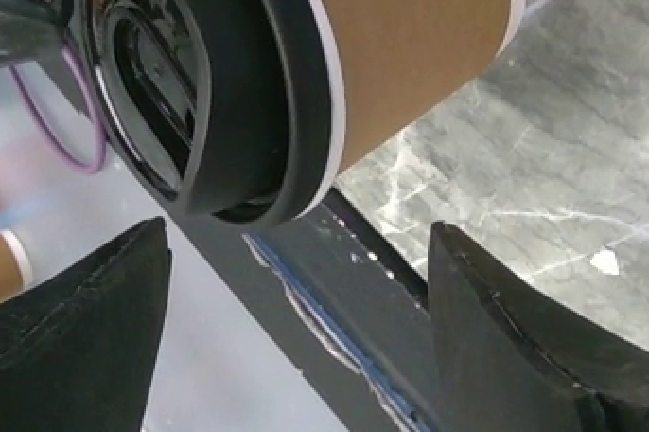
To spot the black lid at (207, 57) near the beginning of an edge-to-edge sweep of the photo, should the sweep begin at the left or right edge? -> left
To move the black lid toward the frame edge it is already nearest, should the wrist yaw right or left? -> right
